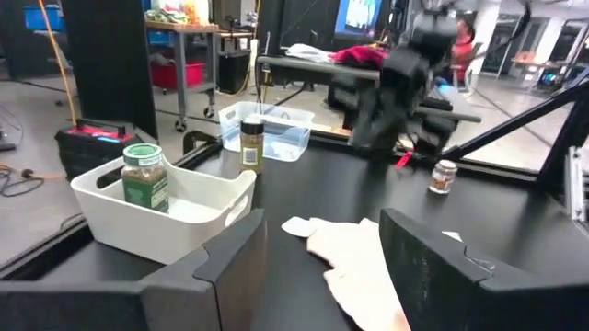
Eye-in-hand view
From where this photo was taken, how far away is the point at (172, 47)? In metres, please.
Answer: 3.092 metres from the camera.
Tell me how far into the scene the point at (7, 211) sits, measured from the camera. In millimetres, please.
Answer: Looks like 1679 millimetres.
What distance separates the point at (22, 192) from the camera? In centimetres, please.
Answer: Depth: 185.3 centimetres.
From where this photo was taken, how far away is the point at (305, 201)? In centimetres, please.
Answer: 51.4 centimetres, roughly.
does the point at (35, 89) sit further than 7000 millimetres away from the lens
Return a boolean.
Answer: False
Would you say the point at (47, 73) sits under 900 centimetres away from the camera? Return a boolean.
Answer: True
